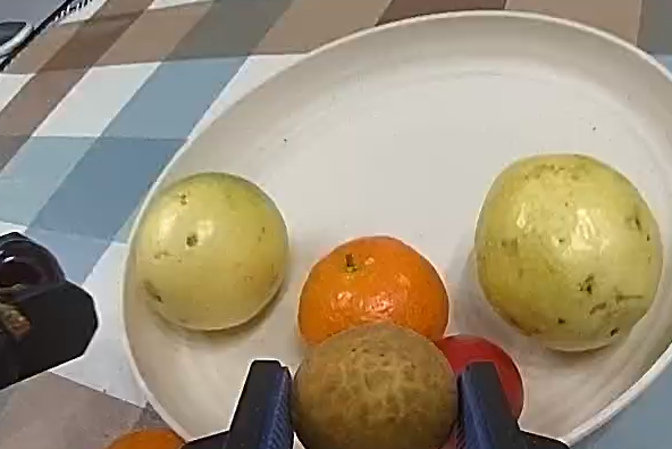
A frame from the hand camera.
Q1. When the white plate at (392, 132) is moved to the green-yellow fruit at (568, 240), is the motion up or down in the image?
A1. down

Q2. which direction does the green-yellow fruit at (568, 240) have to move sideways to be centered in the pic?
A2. left

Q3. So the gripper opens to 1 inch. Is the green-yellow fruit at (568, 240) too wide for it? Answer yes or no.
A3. yes

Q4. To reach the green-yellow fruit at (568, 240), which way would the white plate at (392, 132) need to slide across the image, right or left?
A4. right

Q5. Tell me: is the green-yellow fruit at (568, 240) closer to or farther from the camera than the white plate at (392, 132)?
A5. closer

